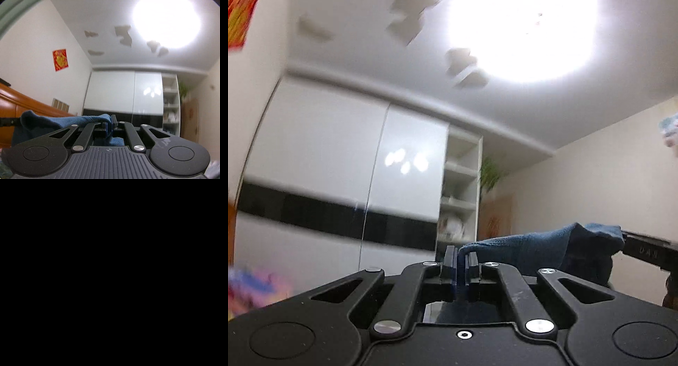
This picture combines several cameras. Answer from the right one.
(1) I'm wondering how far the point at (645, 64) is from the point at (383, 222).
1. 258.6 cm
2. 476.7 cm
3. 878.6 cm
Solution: 1. 258.6 cm
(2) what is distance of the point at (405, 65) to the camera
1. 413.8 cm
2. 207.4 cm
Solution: 2. 207.4 cm
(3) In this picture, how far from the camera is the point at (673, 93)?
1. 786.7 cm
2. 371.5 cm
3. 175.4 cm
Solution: 3. 175.4 cm
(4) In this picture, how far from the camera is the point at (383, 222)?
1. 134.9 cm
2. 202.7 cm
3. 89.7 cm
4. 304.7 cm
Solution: 2. 202.7 cm
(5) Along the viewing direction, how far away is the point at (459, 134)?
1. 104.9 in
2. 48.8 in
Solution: 1. 104.9 in
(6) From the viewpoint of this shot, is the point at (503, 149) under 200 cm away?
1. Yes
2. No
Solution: 2. No
